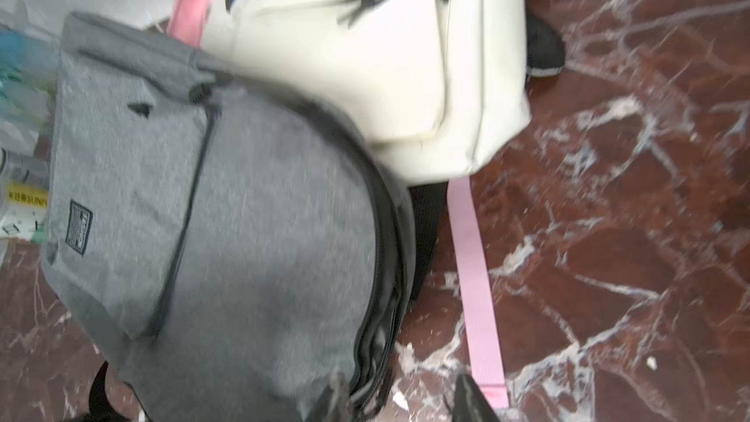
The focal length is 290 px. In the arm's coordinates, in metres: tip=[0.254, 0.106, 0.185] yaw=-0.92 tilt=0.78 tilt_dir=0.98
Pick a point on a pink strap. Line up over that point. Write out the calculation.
Pink strap: at (475, 281)
Where the gripper would land: (463, 335)
Gap right in the picture ≈ 0.013 m
Gap up in the picture ≈ 0.043 m
Picture right, in the arm's axes = (cos(yaw), sin(yaw)) = (cos(-0.92), sin(-0.92)) = (0.606, -0.796)
Picture up, in the arm's axes = (-sin(yaw), cos(yaw)) = (0.796, 0.606)
Move = gap right × picture right + gap up × picture up = 0.013 × (0.606, -0.796) + 0.043 × (0.796, 0.606) = (0.042, 0.016) m
Target = tip + move = (0.254, 0.106) + (0.042, 0.016) = (0.296, 0.122) m
Distance to move = √(0.042² + 0.016²) = 0.045 m
Lined up to begin with (within 0.02 m)? 0.045 ≥ 0.02, so no
